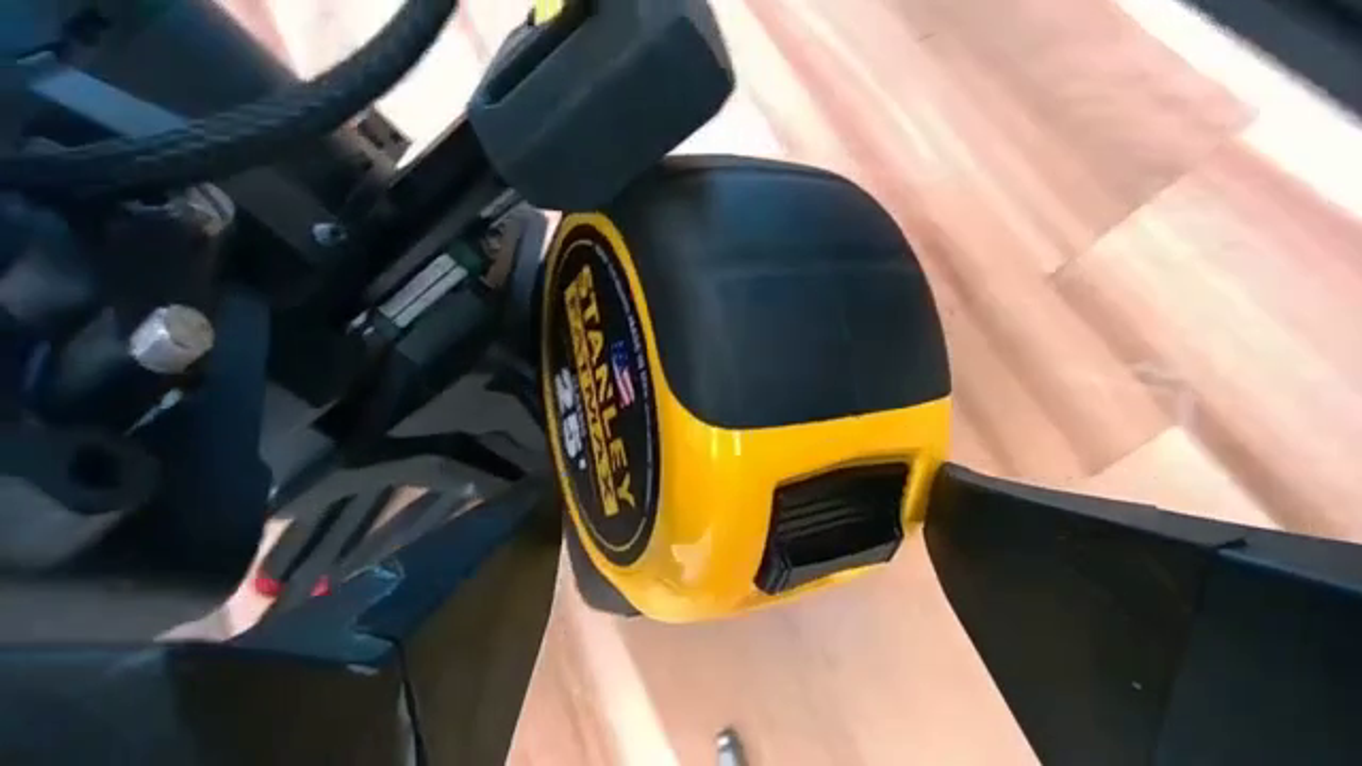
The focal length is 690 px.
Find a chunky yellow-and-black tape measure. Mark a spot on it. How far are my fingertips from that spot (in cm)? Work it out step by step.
Where the fingertips would meet: pixel (750, 510), depth ≈ 11.0 cm
Chunky yellow-and-black tape measure: pixel (735, 394), depth ≈ 8.9 cm
Ahead = object depth − fingertip depth = 8.9 − 11.0 = -2.1 cm
Right of the fingertips ≈ -0.4 cm
Down from the fingertips ≈ -1.8 cm
Distance = √(ahead² + right² + down²) = √((-2.1)² + (-0.4)² + (-1.8)²) = 2.8 cm
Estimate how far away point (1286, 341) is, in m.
0.119
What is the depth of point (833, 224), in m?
0.097
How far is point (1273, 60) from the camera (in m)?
0.128
